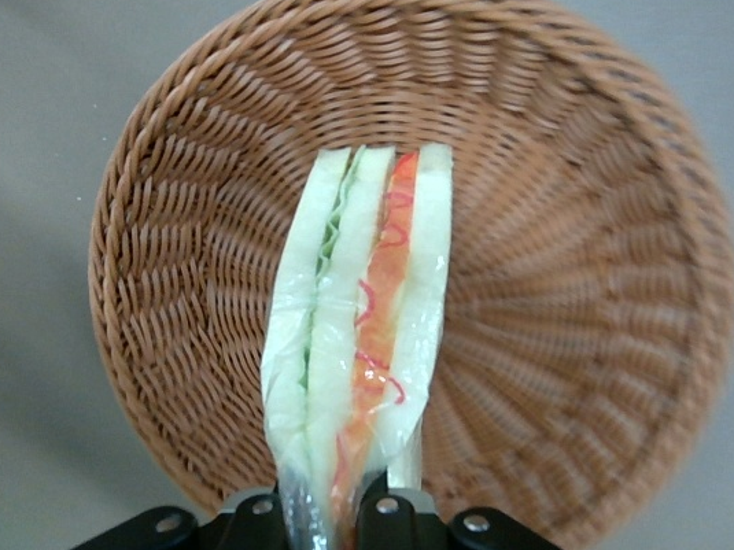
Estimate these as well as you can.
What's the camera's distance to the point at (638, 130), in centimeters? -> 20.5 cm
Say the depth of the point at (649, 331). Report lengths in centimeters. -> 24.4 cm
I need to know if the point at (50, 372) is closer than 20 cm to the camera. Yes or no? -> no
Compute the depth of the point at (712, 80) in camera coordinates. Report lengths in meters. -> 0.249 m
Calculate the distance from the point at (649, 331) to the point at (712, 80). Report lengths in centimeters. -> 12.2 cm
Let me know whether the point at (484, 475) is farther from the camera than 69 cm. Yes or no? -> no
